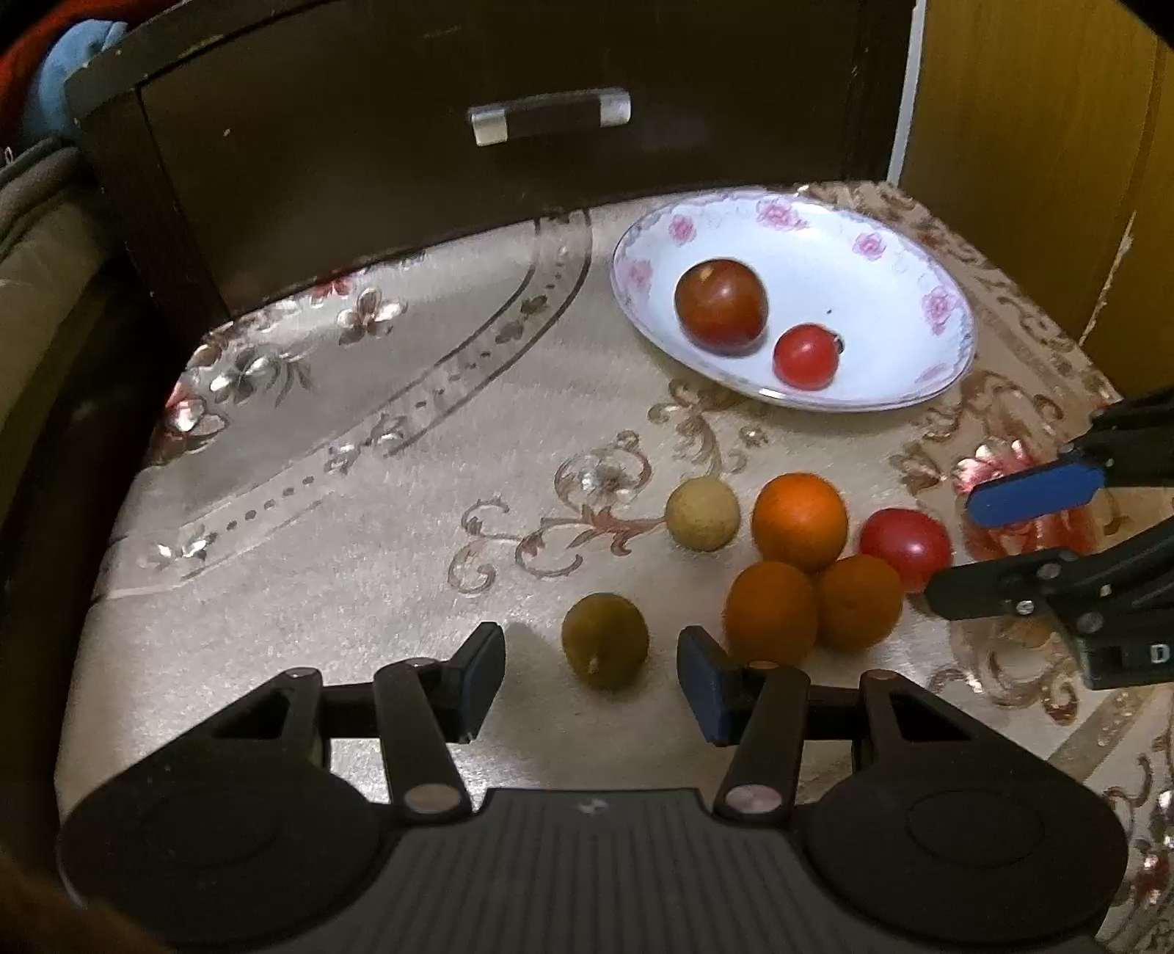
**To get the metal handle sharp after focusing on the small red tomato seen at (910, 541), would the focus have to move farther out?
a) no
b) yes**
b) yes

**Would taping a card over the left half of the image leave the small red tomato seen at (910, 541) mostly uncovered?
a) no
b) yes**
b) yes

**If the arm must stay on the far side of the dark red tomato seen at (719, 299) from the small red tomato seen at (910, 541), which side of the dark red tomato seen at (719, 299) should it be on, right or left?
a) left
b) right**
a) left

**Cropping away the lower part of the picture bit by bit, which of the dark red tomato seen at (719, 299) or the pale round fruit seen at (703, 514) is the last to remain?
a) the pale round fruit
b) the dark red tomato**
b) the dark red tomato

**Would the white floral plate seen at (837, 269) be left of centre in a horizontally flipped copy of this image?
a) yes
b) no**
a) yes

